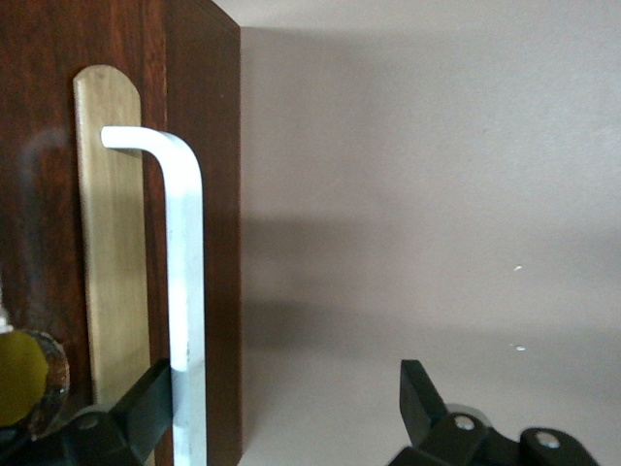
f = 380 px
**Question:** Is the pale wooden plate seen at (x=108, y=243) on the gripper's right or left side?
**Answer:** left

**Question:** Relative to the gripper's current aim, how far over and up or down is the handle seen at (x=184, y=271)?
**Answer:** left by 3.5 cm, up by 5.3 cm

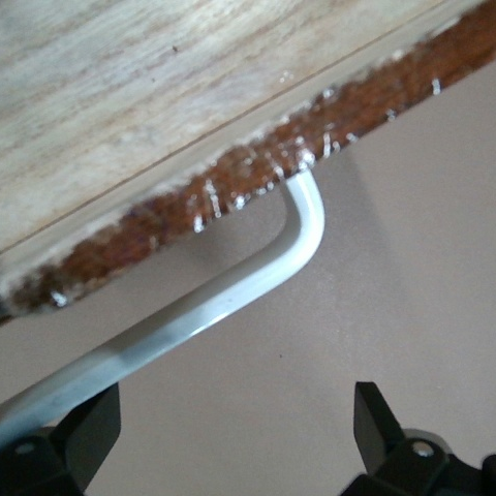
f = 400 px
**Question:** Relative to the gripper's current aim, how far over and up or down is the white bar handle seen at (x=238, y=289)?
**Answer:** right by 0.4 cm, up by 5.6 cm

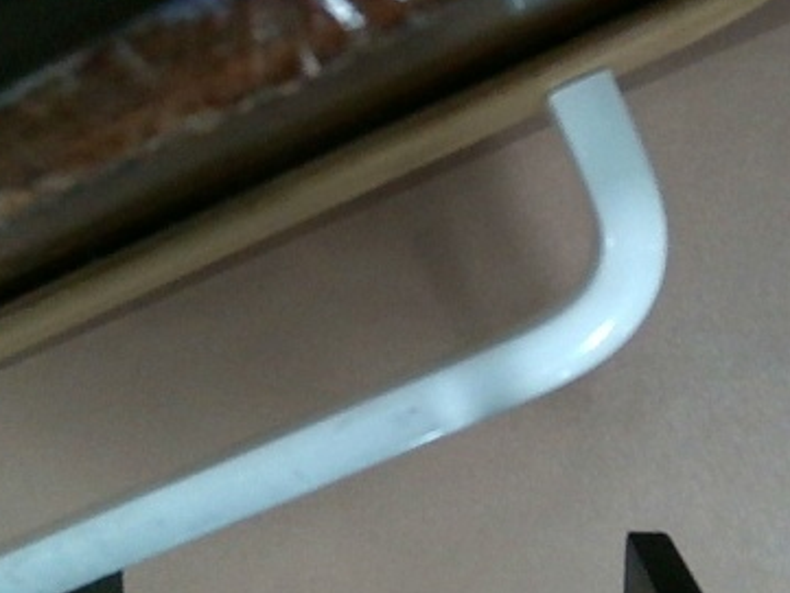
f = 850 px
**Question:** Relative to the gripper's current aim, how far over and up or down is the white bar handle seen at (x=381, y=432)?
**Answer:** right by 0.5 cm, up by 4.9 cm

